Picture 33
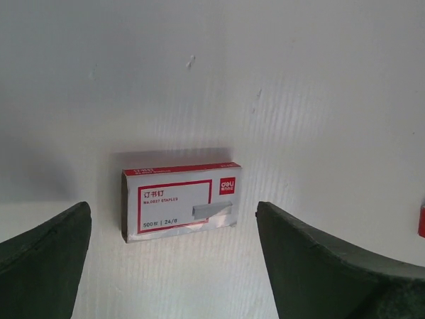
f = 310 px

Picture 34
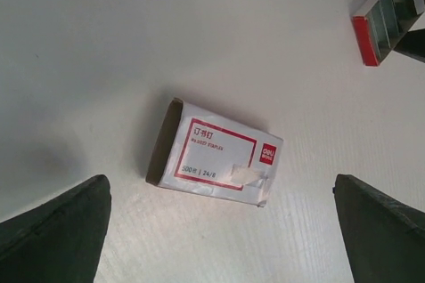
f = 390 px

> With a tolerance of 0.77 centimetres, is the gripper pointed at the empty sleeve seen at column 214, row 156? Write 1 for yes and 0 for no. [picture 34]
0
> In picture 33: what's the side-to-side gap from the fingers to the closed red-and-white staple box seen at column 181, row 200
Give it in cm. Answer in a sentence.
The off-center distance of the closed red-and-white staple box seen at column 181, row 200 from the gripper centerline is 0.4 centimetres right.
